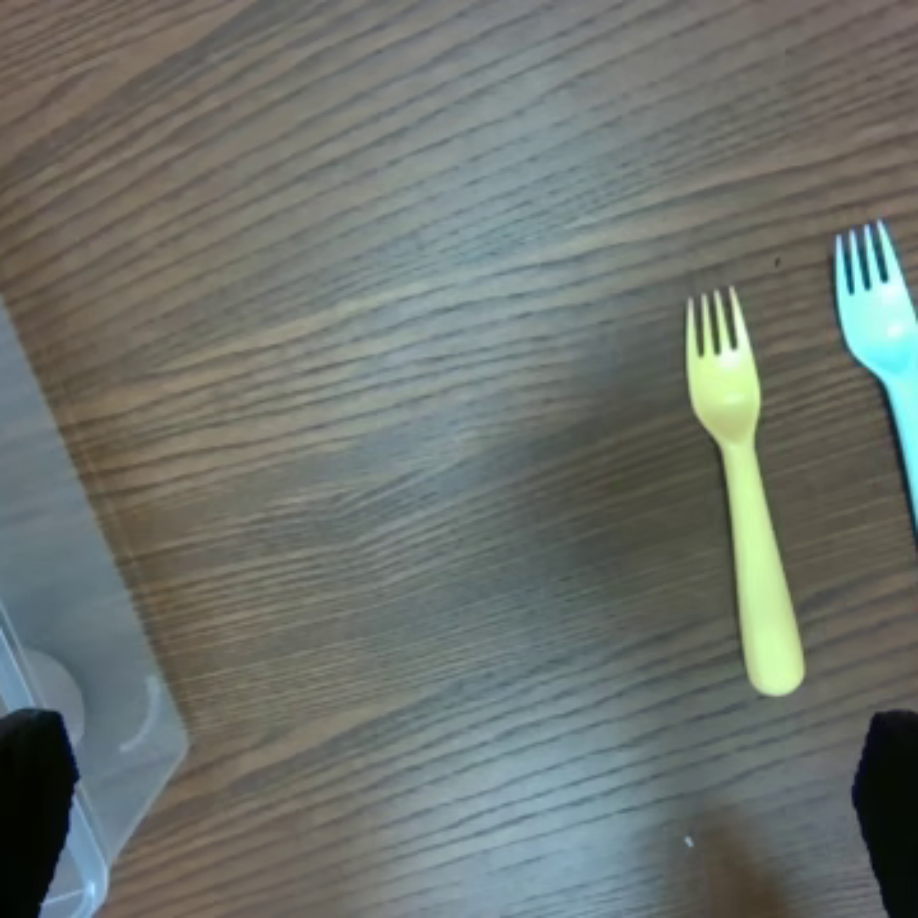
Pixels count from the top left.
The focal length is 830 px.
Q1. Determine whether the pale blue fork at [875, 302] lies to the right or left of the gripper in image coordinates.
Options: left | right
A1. right

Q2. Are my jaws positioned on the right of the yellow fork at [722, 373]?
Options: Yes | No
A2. No

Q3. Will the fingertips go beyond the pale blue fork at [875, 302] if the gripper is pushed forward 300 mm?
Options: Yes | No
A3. Yes

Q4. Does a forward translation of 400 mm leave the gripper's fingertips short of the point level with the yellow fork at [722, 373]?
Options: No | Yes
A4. No

